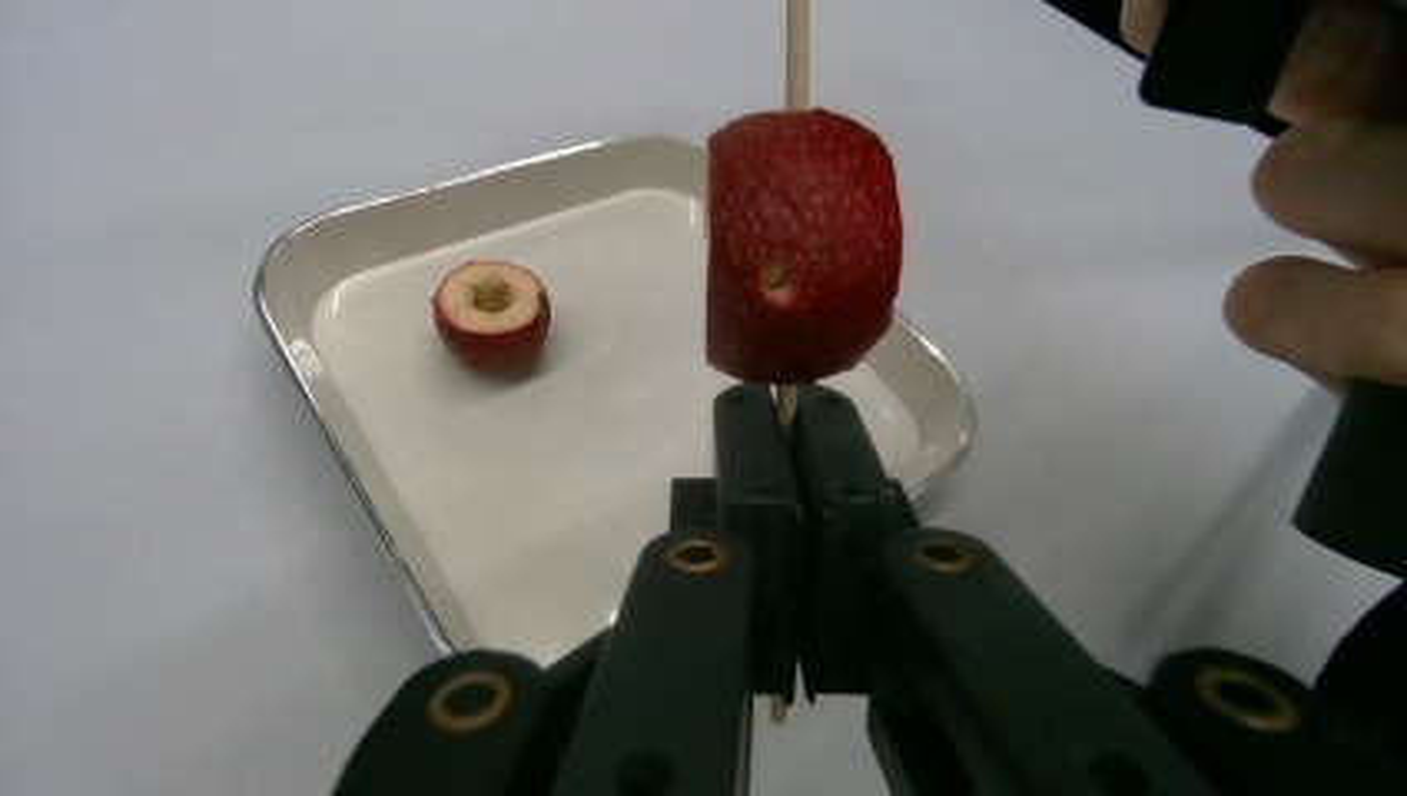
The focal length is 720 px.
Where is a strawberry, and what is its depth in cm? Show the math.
Location: (804, 190)
Opposite edges: (711, 247), (900, 247)
Apparent size = 900 - 711 = 189 px
True size ~ 2.2 cm
Depth = focal length * true size / apparent size = 720 * 2.2 / 189 = 8.4 cm
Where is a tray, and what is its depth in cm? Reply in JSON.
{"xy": [509, 472], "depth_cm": 17.5}
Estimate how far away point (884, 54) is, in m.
0.358
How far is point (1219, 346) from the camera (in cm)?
26.5
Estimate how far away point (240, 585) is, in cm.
15.0
